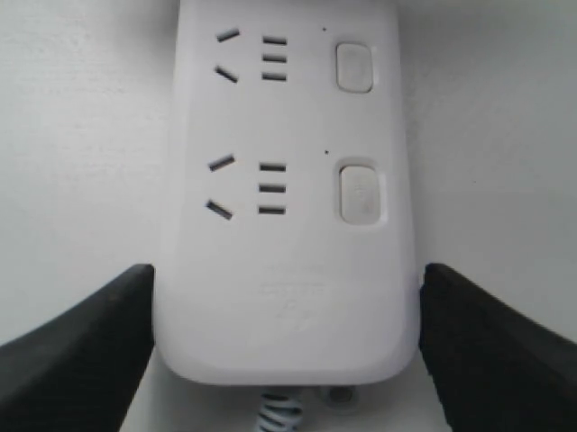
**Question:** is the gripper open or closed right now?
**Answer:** its two dark fingers are spread apart, so it looks open.

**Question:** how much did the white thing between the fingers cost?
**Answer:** can't tell from a photo

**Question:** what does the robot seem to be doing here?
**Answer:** it seems to be gripping or lining up to grip a white power strip.

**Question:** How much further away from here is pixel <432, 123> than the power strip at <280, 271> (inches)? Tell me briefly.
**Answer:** Estimated 2.2 inches.

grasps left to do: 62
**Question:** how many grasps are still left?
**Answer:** there are 62 grasps left to do.

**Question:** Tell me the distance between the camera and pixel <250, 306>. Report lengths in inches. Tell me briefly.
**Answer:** Close to 4.3 inches.

